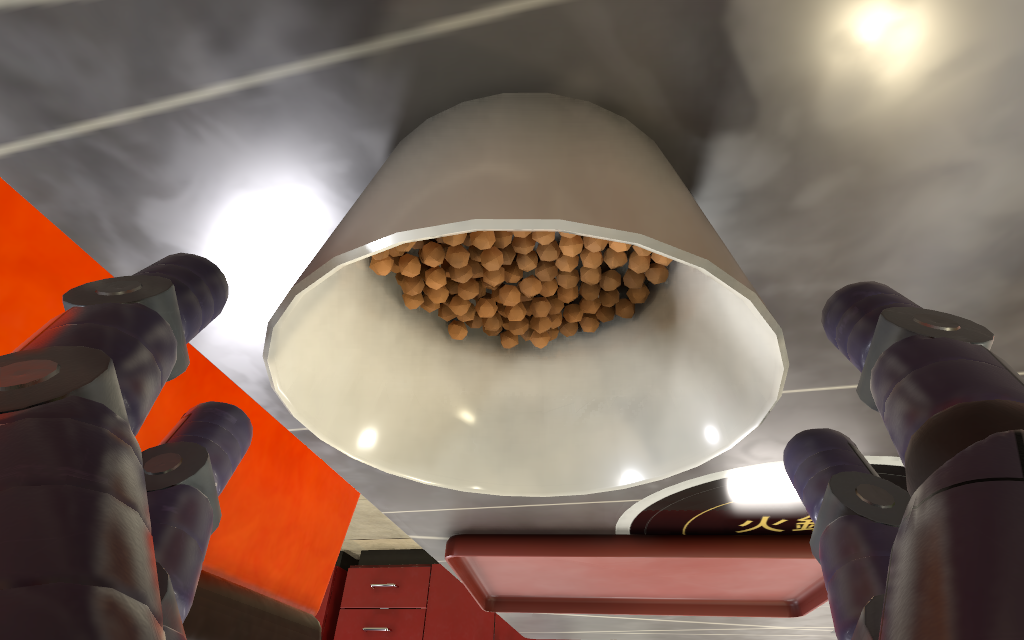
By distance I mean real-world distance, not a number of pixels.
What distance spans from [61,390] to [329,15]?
11.1cm

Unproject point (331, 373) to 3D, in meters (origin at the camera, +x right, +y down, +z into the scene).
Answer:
(-0.058, 0.017, 0.178)

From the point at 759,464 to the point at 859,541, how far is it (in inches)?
9.69

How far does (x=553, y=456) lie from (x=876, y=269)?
141 millimetres

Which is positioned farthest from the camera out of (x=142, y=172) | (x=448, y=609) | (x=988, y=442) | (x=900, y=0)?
(x=448, y=609)

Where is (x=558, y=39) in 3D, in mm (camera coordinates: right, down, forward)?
(12, -74, 144)

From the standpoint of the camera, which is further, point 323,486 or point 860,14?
point 323,486

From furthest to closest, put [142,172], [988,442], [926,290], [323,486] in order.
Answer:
[323,486]
[926,290]
[142,172]
[988,442]

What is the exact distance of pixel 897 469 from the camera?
34.4 centimetres

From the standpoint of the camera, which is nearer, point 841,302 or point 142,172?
point 841,302

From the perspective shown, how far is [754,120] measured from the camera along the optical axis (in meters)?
0.160

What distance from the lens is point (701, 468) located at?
354 mm

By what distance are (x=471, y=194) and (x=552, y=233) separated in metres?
0.078

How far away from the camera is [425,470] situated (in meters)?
0.203

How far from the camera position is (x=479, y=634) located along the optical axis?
9.096 ft

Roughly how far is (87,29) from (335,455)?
269 millimetres

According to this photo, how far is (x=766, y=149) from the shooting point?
168mm

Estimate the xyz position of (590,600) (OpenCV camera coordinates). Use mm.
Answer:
(92, 329, 644)

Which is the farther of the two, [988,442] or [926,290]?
[926,290]

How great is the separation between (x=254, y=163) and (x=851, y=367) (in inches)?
10.48

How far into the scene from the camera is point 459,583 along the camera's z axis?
115.87 inches

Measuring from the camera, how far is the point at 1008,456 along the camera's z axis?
67 mm

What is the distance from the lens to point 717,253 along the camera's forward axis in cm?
11.7
